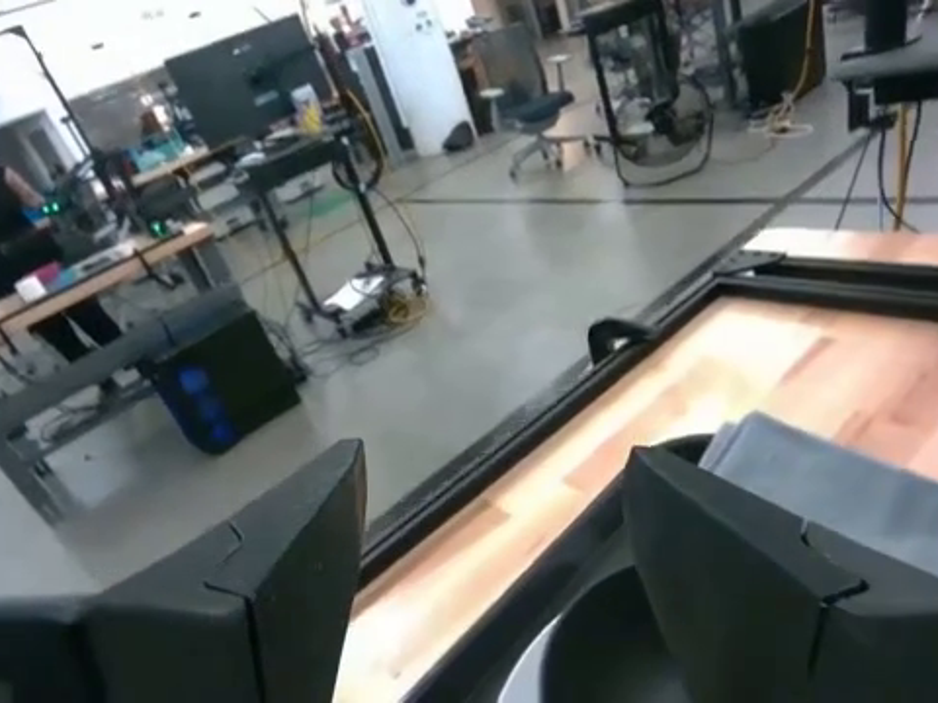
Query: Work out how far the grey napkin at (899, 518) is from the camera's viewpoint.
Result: 39.9 cm.
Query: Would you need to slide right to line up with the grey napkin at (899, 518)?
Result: Yes.
